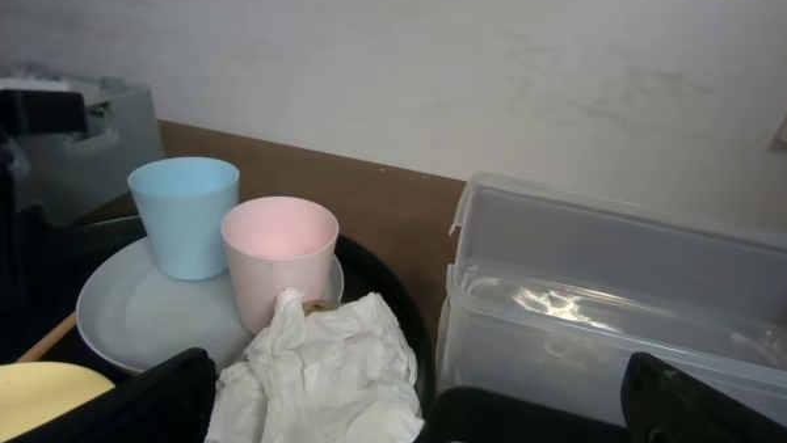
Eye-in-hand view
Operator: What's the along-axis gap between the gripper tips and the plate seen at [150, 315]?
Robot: 18.3 centimetres
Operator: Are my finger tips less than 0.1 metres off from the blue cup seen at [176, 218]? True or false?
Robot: False
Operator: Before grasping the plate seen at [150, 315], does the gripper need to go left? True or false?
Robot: True
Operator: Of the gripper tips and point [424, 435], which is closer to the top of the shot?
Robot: The gripper tips
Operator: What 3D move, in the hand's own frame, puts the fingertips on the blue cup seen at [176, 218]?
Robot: Left 17.6 centimetres / down 5.8 centimetres / forward 20.7 centimetres
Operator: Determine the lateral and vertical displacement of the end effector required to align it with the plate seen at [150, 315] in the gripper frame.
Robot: Left 20.0 centimetres / down 12.7 centimetres
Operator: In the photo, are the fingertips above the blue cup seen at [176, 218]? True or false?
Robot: False
